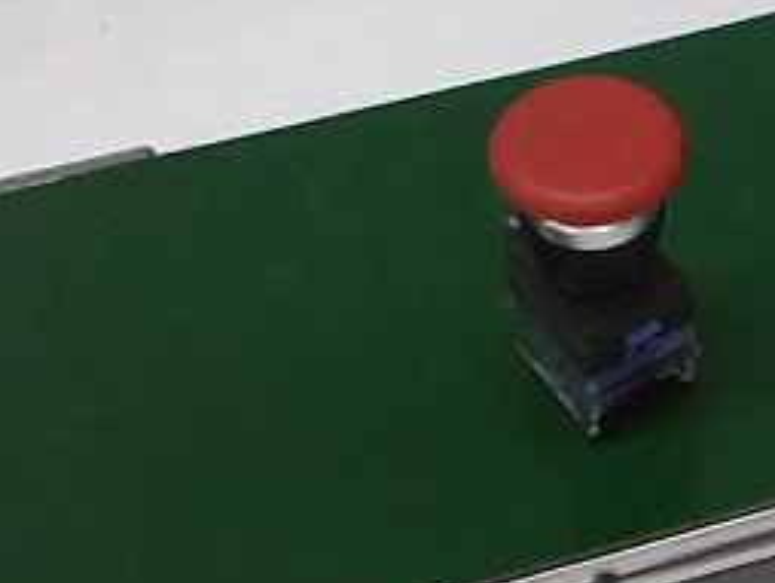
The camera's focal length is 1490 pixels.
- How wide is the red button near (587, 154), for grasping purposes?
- I'd say 0.037 m.
